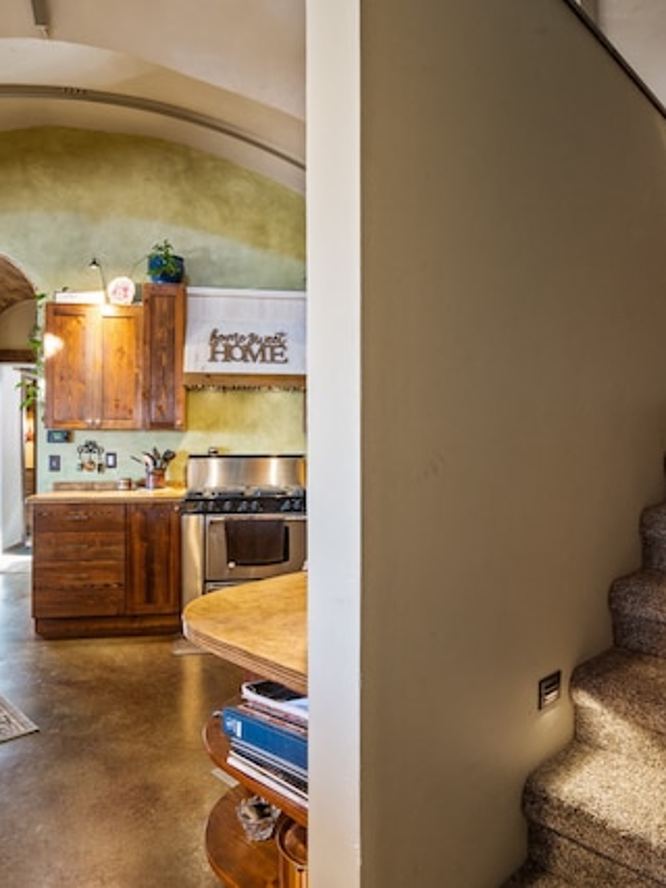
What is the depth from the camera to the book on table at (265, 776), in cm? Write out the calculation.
Opposite edges: (229, 748), (308, 791)
True size across the line of sight ≈ 20.5 cm
Size in pixels = sqrt((308 - 229)^2 + (791 - 748)^2) = 90 px
Focal length ≈ 570 px
Depth = focal length * true size / size in pixels = 570 * 20.5 / 90 = 129.8 cm
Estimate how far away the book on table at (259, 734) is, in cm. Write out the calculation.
Opposite edges: (221, 716), (307, 752)
True size across the line of sight ≈ 21.6 cm
Size in pixels = sqrt((307 - 221)^2 + (752 - 716)^2) = 93 px
Depth = focal length * true size / size in pixels = 570 * 21.6 / 93 = 132.4 cm
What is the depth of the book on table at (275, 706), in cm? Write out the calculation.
Opposite edges: (241, 685), (308, 712)
True size across the line of sight ≈ 17.2 cm
Size in pixels = sqrt((308 - 241)^2 + (712 - 685)^2) = 72 px
Depth = focal length * true size / size in pixels = 570 * 17.2 / 72 = 136.2 cm
